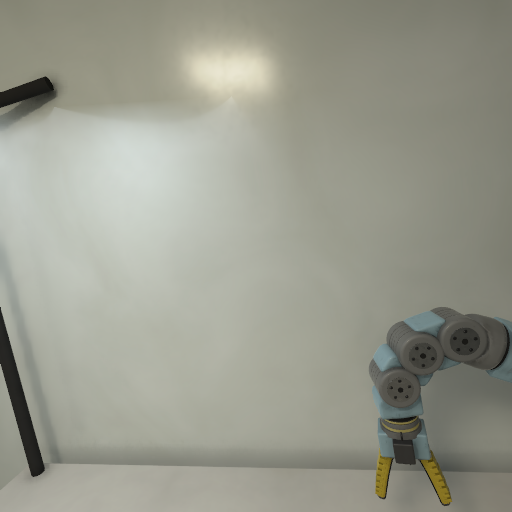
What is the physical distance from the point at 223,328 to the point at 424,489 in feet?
1.96

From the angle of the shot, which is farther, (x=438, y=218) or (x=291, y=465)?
(x=291, y=465)

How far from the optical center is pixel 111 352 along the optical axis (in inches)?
39.55

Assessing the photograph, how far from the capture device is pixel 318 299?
84.8cm

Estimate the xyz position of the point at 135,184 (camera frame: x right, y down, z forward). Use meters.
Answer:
(-0.323, -0.191, 0.897)

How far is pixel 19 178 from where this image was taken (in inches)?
38.11

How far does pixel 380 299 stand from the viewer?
2.680 ft

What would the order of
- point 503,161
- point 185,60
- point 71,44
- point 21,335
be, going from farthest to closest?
point 21,335, point 71,44, point 185,60, point 503,161

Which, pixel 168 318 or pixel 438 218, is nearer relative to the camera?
pixel 438 218

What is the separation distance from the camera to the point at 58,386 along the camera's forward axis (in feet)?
3.50

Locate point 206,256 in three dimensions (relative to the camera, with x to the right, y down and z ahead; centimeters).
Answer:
(-13.2, 0.1, 89.1)

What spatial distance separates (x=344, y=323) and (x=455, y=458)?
0.44 metres

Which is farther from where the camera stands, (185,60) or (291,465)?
(291,465)

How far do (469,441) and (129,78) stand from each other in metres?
1.25

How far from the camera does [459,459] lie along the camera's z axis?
844 millimetres

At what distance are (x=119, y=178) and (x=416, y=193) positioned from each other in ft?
2.46

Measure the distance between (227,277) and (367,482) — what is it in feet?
1.97

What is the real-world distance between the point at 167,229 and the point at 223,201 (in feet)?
0.57

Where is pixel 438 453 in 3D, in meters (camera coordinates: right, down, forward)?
(0.464, 0.502, 0.852)

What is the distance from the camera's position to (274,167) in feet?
2.68

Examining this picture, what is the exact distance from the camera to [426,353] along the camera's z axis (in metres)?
0.54

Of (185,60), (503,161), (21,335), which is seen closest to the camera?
(503,161)

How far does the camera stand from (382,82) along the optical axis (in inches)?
29.03
